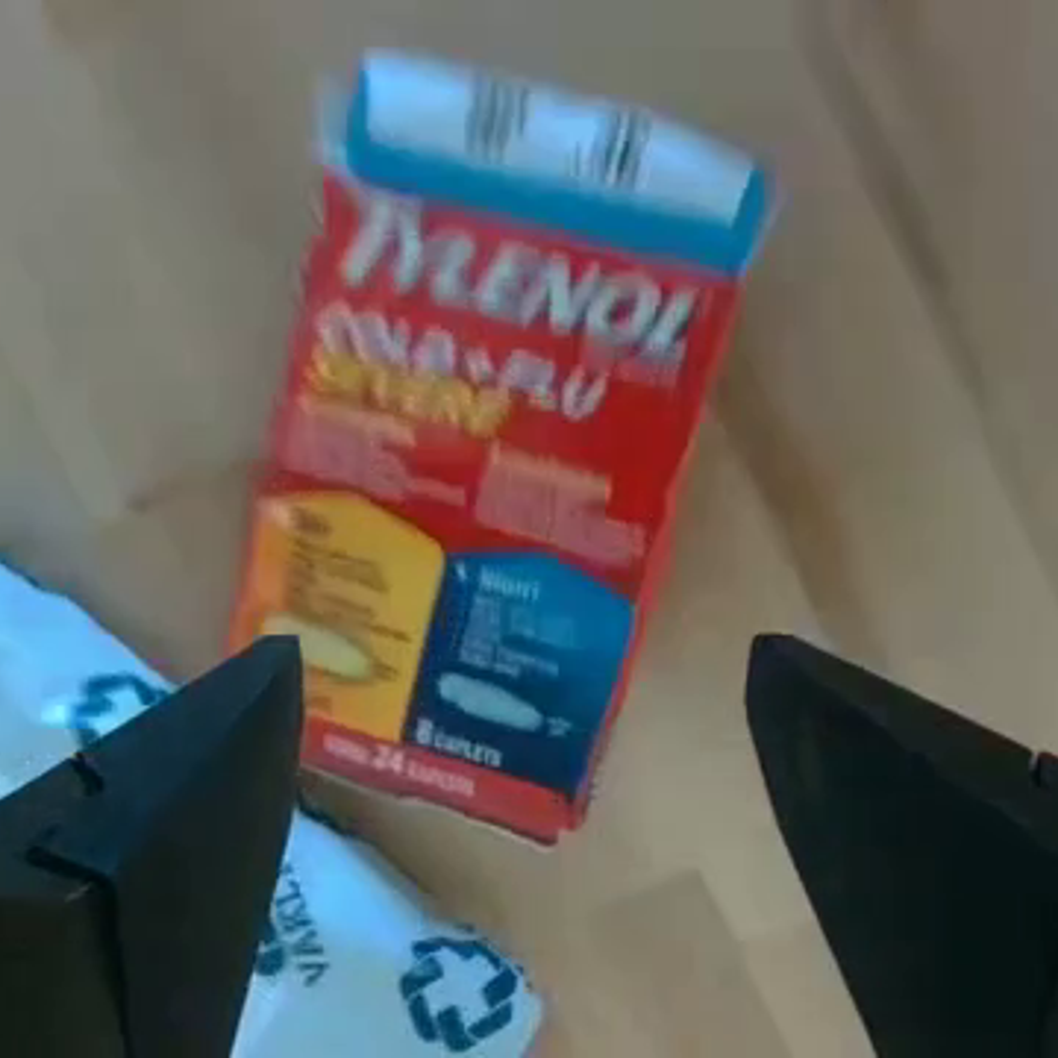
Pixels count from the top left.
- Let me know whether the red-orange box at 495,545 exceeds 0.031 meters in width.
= yes
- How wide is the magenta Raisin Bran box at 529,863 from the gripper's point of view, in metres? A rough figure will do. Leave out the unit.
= no magenta Raisin Bran box visible
